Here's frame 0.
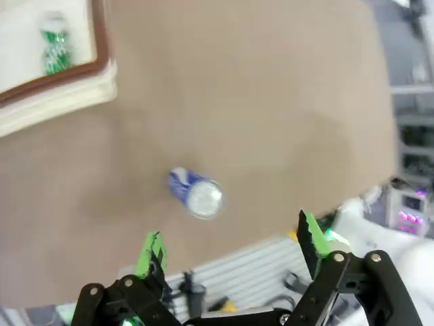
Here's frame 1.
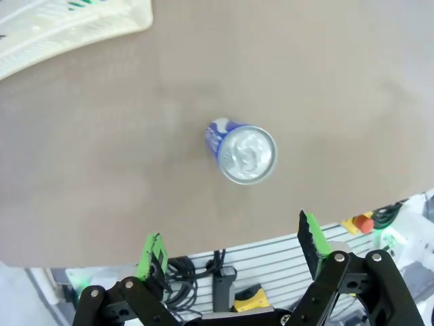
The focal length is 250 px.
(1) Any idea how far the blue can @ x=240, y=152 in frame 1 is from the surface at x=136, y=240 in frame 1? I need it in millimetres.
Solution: That's roughly 245 millimetres.
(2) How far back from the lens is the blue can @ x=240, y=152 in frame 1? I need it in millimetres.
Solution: The blue can @ x=240, y=152 in frame 1 sits about 207 millimetres away.
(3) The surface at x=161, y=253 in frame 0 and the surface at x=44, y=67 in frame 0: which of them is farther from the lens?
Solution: It's the surface at x=44, y=67 in frame 0.
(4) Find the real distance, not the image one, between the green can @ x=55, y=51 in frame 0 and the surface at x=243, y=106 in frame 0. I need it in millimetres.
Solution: approx 348 millimetres
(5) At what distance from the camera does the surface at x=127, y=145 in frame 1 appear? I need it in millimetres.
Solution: The camera is 322 millimetres from the surface at x=127, y=145 in frame 1.
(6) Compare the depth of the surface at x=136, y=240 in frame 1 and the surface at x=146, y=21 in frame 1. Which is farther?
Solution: The surface at x=136, y=240 in frame 1 is farther.
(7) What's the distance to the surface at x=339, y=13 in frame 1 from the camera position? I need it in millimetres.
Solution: Looks like 315 millimetres.
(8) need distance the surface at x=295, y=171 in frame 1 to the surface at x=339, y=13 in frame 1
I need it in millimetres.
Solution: Around 279 millimetres.
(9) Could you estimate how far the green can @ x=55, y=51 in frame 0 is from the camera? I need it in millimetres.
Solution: Looks like 279 millimetres.
